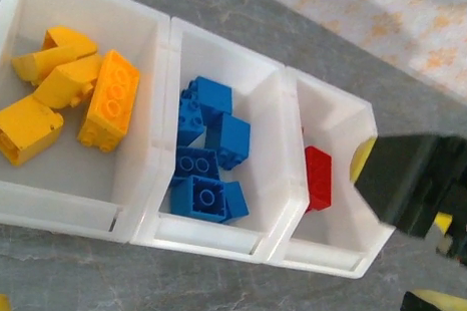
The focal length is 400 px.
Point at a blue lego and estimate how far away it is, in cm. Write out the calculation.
Pixel: (228, 132)
Endpoints: (215, 121), (245, 158)
Size in pixels = √((245 - 215)² + (158 - 121)²) = 48 px
Physical size ≈ 4.5 cm
Depth = focal length · physical size / size in pixels = 400 · 4.5 / 48 = 37.5 cm
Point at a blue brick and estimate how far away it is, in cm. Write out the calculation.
Pixel: (236, 201)
Endpoints: (236, 182), (236, 219)
Size in pixels = 219 - 182 = 37 px
Physical size ≈ 3.3 cm
Depth = focal length · physical size / size in pixels = 400 · 3.3 / 37 = 35.7 cm
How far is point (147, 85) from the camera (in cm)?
30.1
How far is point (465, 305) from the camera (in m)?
0.08
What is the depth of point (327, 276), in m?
0.41
